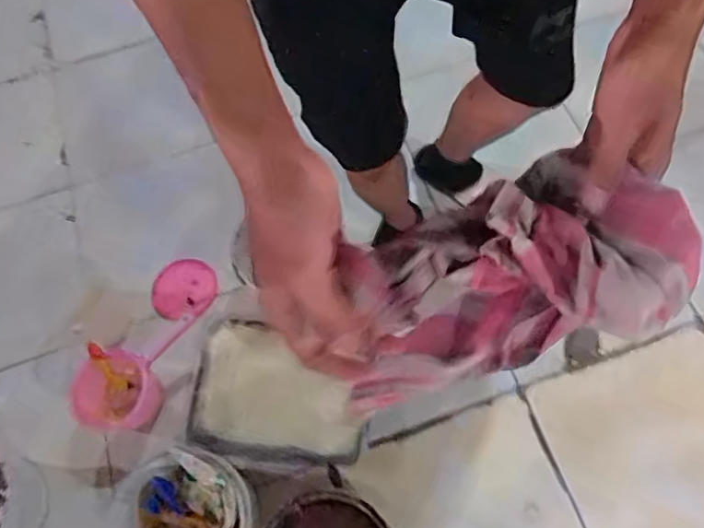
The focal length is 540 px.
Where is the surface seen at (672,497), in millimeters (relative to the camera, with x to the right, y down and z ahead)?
(581, 423, 973)

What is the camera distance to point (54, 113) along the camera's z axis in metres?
1.409

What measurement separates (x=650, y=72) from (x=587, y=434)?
887mm

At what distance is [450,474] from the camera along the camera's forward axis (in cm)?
101.0

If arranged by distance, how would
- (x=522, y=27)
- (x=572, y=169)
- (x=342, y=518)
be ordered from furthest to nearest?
(x=342, y=518), (x=522, y=27), (x=572, y=169)

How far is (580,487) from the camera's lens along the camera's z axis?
101.3 centimetres

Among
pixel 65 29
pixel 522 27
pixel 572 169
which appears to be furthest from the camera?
pixel 65 29

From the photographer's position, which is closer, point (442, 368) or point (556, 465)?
point (442, 368)

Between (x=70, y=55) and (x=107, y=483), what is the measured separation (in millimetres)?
1105

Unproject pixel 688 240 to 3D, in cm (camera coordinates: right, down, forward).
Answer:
(20.9, -1.4, 33.1)

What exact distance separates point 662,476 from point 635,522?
98 mm

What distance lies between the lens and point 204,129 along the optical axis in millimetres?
1506

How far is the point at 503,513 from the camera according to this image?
996 millimetres

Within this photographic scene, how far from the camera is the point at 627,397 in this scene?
1048 mm

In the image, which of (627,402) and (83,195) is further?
(83,195)

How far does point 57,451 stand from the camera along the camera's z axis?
1.075 metres

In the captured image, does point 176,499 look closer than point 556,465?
Yes

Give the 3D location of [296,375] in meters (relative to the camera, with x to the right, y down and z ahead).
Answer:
(-0.109, 0.222, 1.086)

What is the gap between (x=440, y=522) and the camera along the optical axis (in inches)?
38.33

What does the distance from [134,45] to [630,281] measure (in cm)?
154.4

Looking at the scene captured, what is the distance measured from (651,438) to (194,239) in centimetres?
113.3

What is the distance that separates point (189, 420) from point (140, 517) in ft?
0.598

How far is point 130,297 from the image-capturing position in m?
1.321
